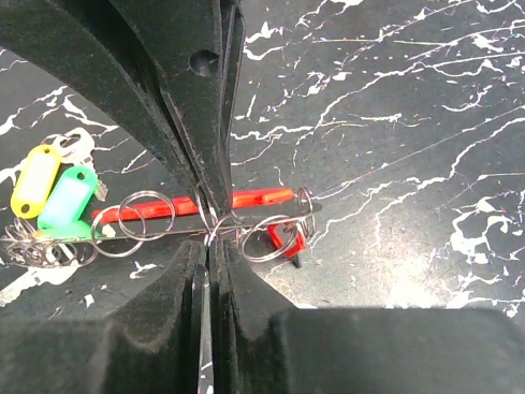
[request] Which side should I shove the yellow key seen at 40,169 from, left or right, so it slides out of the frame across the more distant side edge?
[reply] Left.
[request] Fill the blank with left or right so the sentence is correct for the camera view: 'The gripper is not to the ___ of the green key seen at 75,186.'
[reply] Left.
